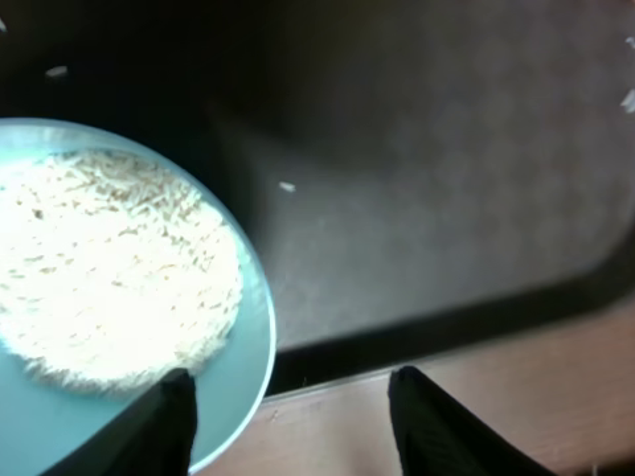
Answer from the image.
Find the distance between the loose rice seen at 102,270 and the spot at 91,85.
6.4 centimeters.
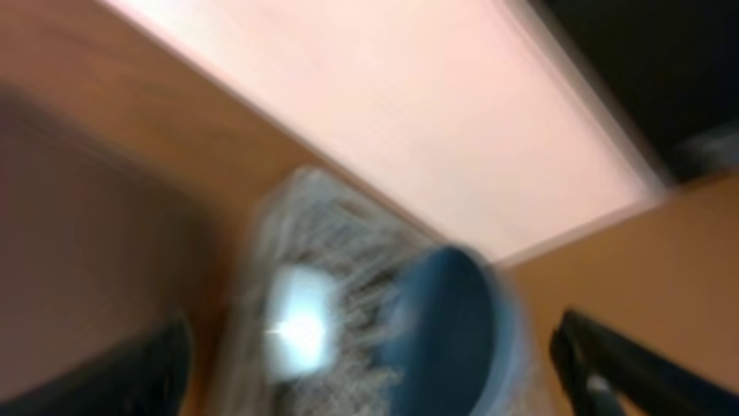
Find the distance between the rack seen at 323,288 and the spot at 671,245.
62.1 centimeters.
